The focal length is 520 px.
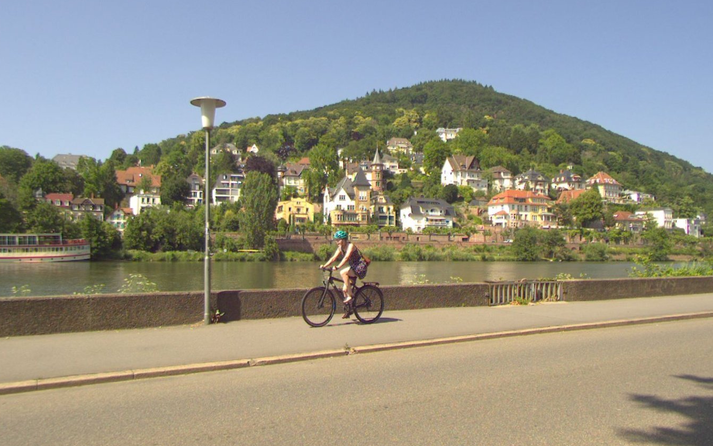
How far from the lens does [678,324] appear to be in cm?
1105

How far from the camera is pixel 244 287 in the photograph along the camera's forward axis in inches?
390

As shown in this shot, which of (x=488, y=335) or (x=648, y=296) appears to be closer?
(x=488, y=335)

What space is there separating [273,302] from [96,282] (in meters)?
3.40

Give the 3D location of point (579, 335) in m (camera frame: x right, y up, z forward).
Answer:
(3.87, -1.89, 9.36)

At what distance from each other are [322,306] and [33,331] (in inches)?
189

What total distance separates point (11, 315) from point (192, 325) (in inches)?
109

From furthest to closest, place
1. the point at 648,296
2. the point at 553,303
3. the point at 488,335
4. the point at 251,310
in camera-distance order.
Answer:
the point at 648,296 → the point at 553,303 → the point at 251,310 → the point at 488,335

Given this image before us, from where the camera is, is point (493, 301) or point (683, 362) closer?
point (683, 362)

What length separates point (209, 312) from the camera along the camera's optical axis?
31.0 feet

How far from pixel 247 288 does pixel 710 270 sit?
60.8 feet

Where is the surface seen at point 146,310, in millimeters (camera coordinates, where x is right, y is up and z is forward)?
(-3692, -1475, 8862)

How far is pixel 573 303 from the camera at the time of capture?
1390 centimetres

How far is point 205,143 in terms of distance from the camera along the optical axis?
30.8ft

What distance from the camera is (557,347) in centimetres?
818

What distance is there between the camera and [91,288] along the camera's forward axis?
935cm

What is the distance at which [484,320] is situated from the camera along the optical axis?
34.0 feet

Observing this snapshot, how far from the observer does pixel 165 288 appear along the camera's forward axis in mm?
9386

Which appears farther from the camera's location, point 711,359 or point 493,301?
point 493,301

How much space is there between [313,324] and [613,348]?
15.8 ft

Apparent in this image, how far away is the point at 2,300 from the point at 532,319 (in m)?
9.48

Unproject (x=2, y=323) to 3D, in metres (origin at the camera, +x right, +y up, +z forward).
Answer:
(-5.47, -1.49, 7.63)

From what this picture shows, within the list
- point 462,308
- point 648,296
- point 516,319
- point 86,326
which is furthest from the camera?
point 648,296
